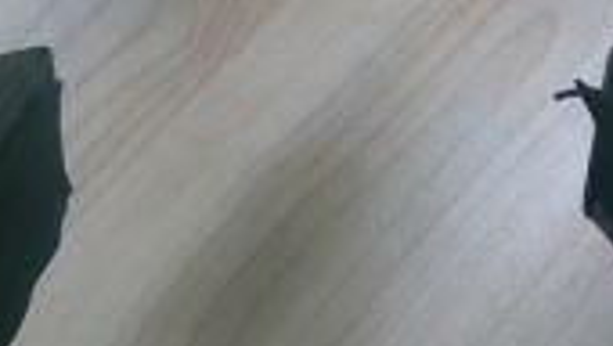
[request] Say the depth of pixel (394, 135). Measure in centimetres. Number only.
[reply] 17.0
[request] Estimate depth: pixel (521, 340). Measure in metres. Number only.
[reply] 0.170
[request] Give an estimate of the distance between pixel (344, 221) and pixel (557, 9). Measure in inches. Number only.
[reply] 2.7
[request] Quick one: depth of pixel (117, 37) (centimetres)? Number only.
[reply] 16.6
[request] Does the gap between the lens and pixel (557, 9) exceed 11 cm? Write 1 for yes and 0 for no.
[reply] 1
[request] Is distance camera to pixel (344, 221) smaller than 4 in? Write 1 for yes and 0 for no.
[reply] 0
